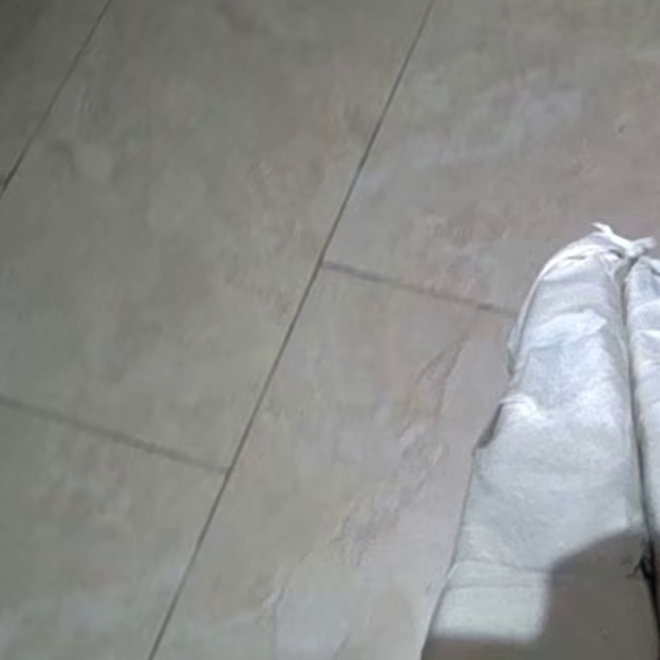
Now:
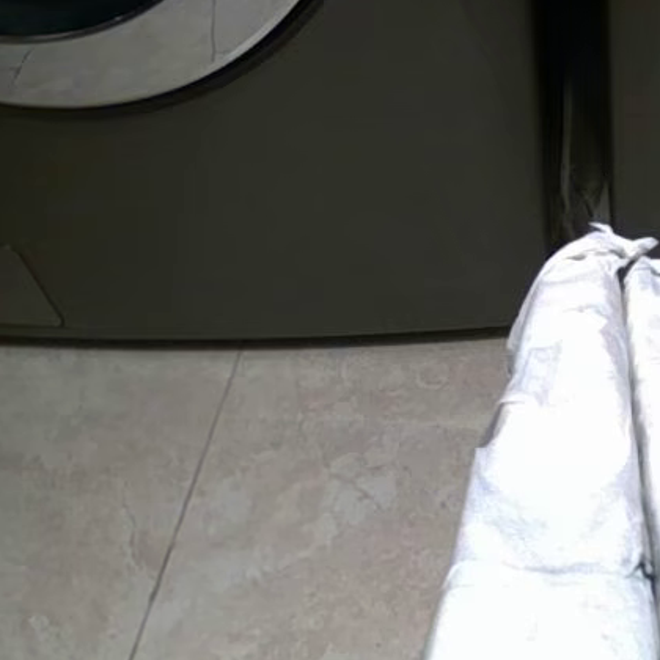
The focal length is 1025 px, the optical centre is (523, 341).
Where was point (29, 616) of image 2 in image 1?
[259, 162]
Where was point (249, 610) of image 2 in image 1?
[441, 189]
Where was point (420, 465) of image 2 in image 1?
[605, 90]
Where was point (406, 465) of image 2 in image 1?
[592, 88]
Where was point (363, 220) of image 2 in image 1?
out of view
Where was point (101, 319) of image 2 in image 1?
out of view
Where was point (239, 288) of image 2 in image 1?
out of view
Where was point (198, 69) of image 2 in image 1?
out of view
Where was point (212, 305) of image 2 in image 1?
out of view
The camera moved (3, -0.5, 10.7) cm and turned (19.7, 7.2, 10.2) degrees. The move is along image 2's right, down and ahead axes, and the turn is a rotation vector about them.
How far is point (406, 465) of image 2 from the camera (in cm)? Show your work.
In image 1: (592, 88)
Lens distortion: small
Without the rotation = (592, 88) rotated by (-19.7, -7.2, -10.2) degrees = (449, 448)
Shift in x = 449 - 406 = 43 px
Pixels from centre = 449 - 523 = -74 px
Depth = (focal length * move right - pixels from centre * move ahead) / shift = (1025 * 3 - (-74) * 10.7) / 43 = (3075 - (-791.8)) / 43 = 3866.8 / 43 = 89.9 cm
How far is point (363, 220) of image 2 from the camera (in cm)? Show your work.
In image 1: out of view, so can't triangulate
Estimated depth: about 84.0 cm
